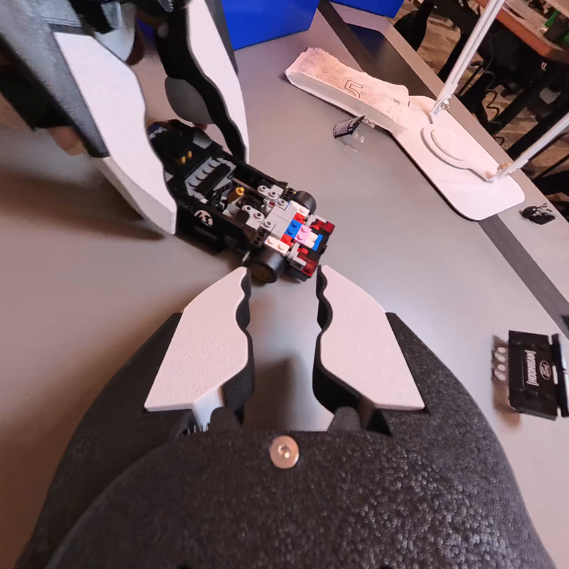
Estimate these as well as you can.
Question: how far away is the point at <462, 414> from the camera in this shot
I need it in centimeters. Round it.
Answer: 6

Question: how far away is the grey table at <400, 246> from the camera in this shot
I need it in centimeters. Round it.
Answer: 23

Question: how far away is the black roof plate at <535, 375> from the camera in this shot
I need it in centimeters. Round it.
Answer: 18

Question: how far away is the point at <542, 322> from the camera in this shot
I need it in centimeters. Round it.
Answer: 24

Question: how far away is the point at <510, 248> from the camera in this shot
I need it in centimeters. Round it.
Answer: 28

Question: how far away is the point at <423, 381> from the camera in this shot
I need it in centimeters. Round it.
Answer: 7

